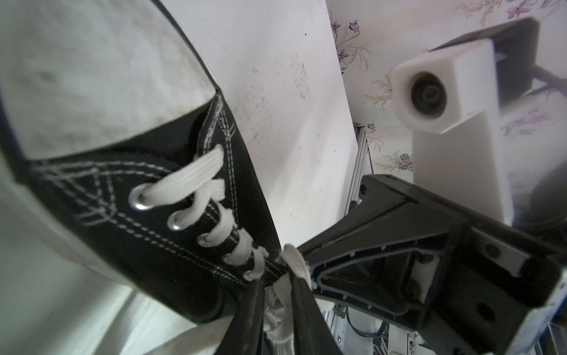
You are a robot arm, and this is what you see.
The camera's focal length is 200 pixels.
Operator: From where this photo was taken, how far away is the surface at (325, 86)?
A: 17.8 inches B: 8.1 inches C: 12.0 inches
Robot: C
Operator: Find the real distance, not the image one, between the surface at (206, 94) and the surface at (117, 228).
A: 2.3 inches B: 4.8 inches
Robot: A
Operator: The surface at (186, 182) from the surface at (325, 86), distance?
A: 11.3 inches B: 7.6 inches
Robot: A
Operator: Depth to the surface at (390, 50), please.
A: 16.1 inches B: 8.1 inches C: 32.2 inches D: 4.1 inches
Robot: A
Operator: What's the camera depth reading for the surface at (104, 224)?
A: 5.2 inches B: 2.4 inches
Robot: B
Operator: Would the surface at (186, 182) be more than 6 inches from the camera in this shot?
A: Yes B: No
Robot: B
Operator: Estimate the distance between the camera and the surface at (206, 94).
A: 1.1 inches B: 1.6 inches C: 2.4 inches D: 3.5 inches
Robot: D
